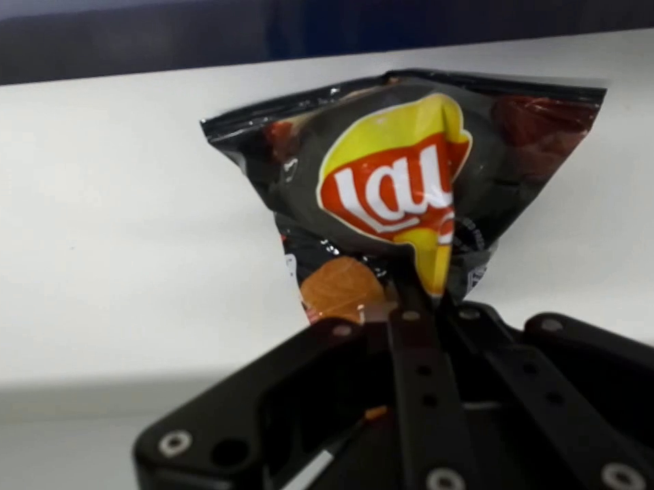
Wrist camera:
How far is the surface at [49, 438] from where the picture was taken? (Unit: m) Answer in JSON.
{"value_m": 0.412}
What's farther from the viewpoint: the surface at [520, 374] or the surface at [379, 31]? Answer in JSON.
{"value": "surface at [379, 31]"}
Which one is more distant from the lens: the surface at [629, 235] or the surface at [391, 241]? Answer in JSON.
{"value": "surface at [629, 235]"}
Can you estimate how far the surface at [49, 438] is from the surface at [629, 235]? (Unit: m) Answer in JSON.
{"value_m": 0.446}
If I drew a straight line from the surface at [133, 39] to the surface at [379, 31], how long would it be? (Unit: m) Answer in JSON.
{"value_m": 0.082}
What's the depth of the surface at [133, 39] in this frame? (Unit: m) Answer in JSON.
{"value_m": 0.165}
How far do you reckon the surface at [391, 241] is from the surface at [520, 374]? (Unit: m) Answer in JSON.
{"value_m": 0.059}
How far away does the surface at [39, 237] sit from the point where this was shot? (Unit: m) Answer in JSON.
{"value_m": 0.228}
